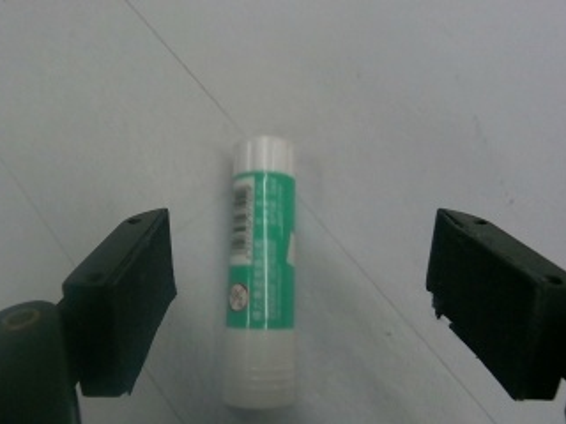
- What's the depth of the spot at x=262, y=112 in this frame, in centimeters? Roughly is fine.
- 18 cm
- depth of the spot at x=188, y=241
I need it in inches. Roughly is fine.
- 6 in
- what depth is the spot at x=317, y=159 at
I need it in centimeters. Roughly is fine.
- 17 cm
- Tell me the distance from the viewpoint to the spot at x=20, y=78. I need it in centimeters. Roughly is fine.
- 18 cm
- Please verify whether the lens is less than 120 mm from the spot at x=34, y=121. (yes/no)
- No
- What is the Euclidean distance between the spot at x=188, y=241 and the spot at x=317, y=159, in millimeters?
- 67 mm
